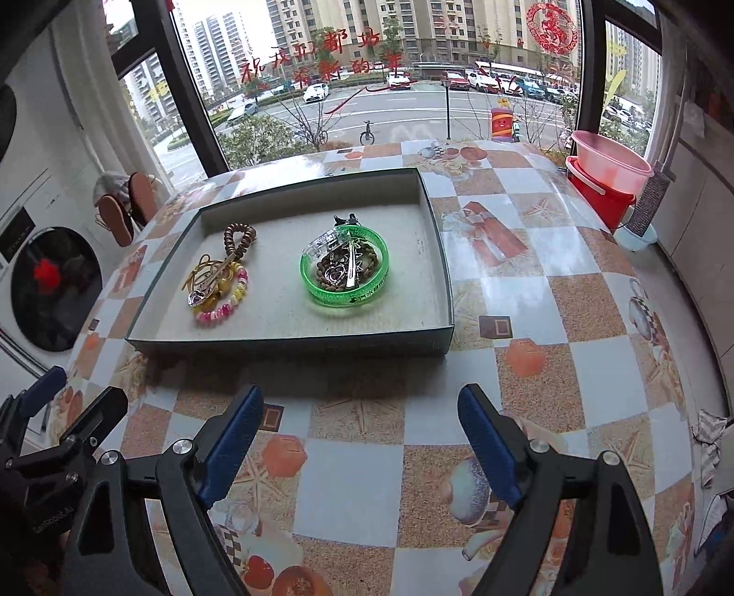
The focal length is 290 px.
> Depth to the spot at x=400, y=303, please. Roughly is fine.
22 centimetres.
> distance from the spot at x=200, y=247 to the spot at x=220, y=288? Roughly is fine.
12 centimetres.
> The spot at x=168, y=351 vs the spot at x=200, y=247, which is nearer the lens?
The spot at x=168, y=351.
